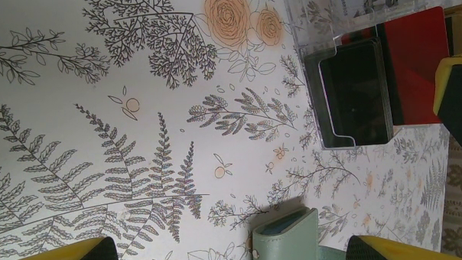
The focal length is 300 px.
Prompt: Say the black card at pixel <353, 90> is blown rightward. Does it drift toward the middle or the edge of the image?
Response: the edge

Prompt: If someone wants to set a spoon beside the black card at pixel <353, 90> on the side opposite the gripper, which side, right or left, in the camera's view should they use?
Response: right

